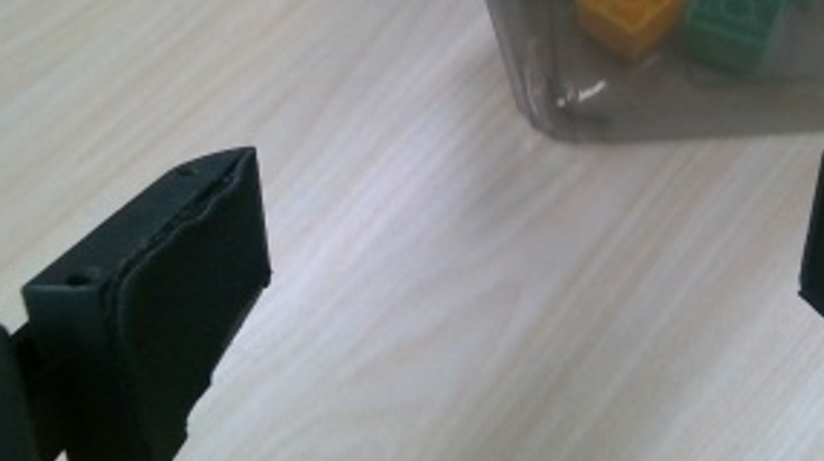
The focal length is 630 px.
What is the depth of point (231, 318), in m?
0.08
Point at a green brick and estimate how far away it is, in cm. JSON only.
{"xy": [739, 18], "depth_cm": 16.5}
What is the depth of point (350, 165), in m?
0.27
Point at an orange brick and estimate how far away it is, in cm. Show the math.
Location: (632, 10)
Endpoints: (580, 18), (678, 18)
Size in the image = 678 - 580 = 98 px
Actual size ≈ 2.6 cm
Depth = focal length × actual size / size in the image = 630 × 2.6 / 98 = 16.7 cm
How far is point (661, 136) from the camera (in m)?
0.25
